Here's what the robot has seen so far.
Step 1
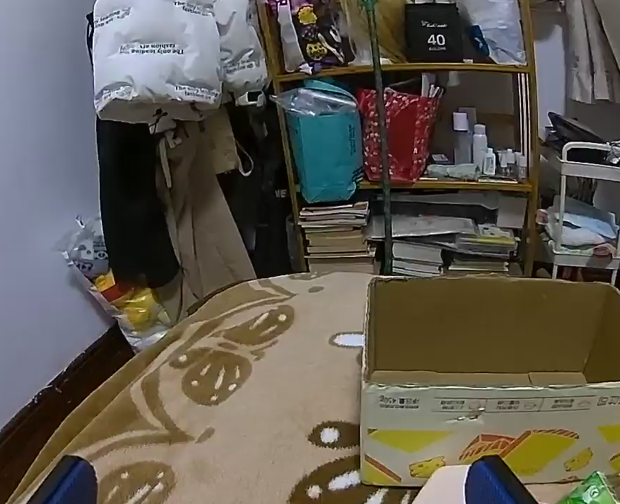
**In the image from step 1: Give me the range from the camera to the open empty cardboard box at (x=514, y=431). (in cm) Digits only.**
26.0

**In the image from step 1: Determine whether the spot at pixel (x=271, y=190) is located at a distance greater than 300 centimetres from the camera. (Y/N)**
N.

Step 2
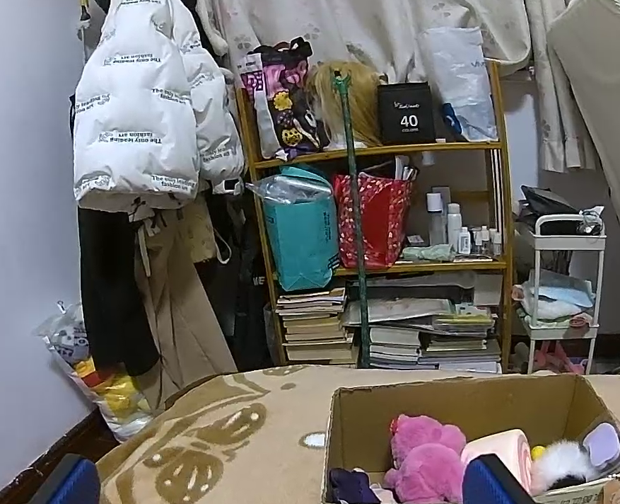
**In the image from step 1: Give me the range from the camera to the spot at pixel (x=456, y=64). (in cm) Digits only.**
102.1

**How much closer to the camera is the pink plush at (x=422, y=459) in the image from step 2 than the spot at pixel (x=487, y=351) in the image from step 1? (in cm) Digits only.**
10.6

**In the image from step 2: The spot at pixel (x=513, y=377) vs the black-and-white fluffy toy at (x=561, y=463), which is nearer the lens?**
black-and-white fluffy toy at (x=561, y=463)

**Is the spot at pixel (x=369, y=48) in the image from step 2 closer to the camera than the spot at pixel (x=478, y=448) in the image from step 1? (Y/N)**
N.

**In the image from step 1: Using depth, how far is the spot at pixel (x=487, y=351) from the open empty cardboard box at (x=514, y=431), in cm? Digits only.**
14.6

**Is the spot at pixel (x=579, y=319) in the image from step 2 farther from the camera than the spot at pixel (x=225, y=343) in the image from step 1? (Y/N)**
Y.

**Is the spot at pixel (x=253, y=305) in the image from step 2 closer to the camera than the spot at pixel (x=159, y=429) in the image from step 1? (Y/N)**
N.

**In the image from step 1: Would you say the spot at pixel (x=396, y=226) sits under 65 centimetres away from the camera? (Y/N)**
N.

